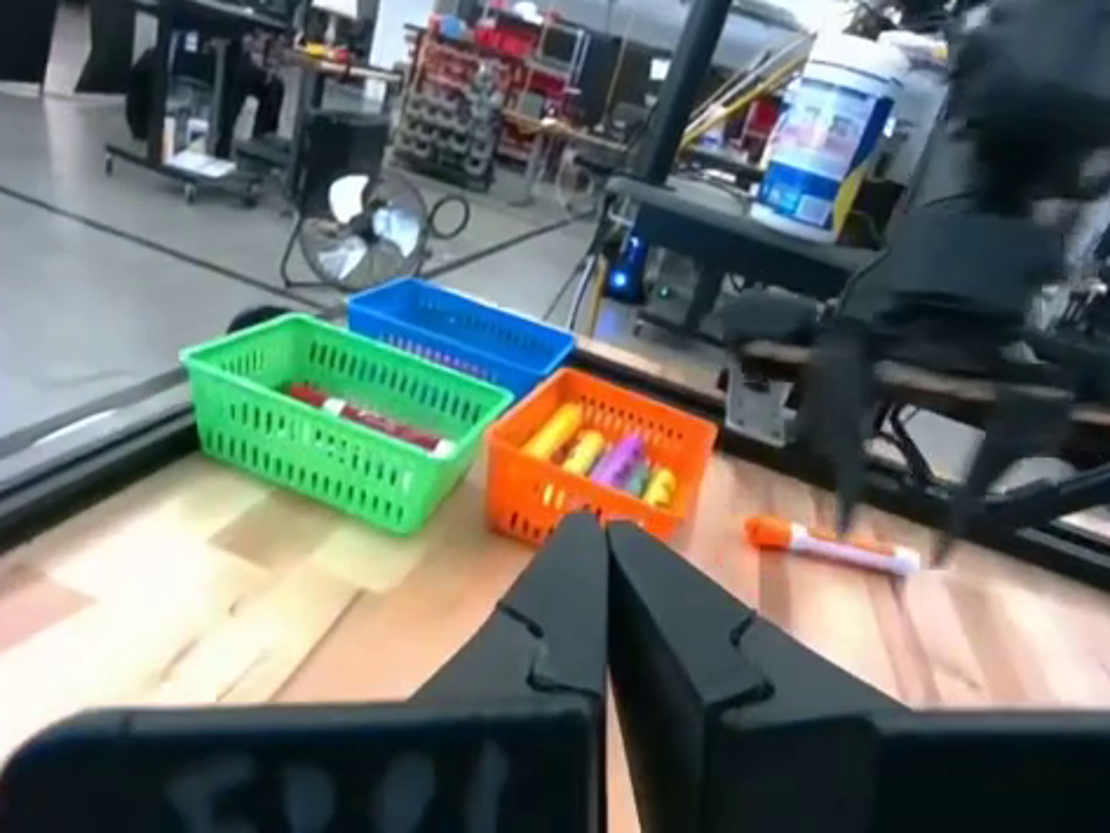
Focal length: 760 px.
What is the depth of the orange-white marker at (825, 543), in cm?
51.7
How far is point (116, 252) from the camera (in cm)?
291.9
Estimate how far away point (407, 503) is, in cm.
37.7
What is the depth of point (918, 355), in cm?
32.0
